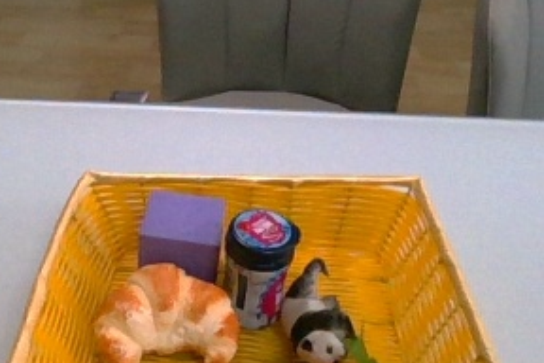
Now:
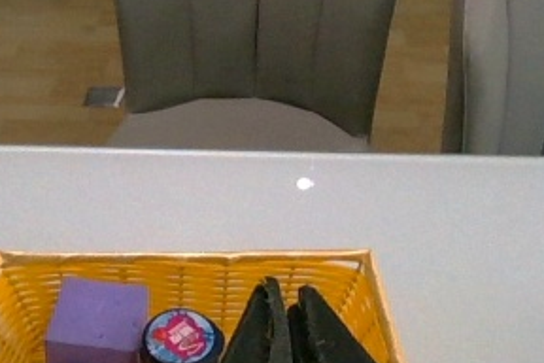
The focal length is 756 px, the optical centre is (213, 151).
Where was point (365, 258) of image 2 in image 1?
[415, 183]
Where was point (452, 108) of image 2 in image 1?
[476, 91]
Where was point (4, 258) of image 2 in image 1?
[93, 177]
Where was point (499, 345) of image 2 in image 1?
[532, 267]
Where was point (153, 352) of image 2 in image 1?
[240, 240]
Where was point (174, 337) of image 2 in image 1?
[257, 229]
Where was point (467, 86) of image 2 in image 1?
[490, 70]
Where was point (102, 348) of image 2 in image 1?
[190, 243]
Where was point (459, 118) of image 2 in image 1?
[484, 99]
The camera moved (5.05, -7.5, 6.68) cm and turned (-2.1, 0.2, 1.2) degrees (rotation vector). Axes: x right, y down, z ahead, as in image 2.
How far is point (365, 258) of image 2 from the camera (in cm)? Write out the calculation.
Match in image 1: (415, 183)
Lens distortion: small
Without the rotation = (415, 183) rotated by (2.1, -0.2, -1.2) degrees = (412, 151)
Disparity in y = 151 - 258 = -107 px
Pixels from centre = 151 - 151 = 0 px
Depth = (focal length · move down - pixels from centre · move ahead) / disparity = (756 · (-7.5) - 0 · 6.68) / (-107) = (-5670 - 0) / (-107) = -5670 / (-107) = 53.0 cm
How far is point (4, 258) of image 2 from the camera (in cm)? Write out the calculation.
Match in image 1: (93, 177)
Lens distortion: small
Without the rotation = (93, 177) rotated by (2.1, -0.2, -1.2) degrees = (91, 152)
Disparity in y = 152 - 258 = -106 px
Pixels from centre = 152 - 151 = 1 px
Depth = (focal length · move down - pixels from centre · move ahead) / disparity = (756 · (-7.5) - 1 · 6.68) / (-106) = (-5670 - 6.68) / (-106) = -5676.68 / (-106) = 53.6 cm
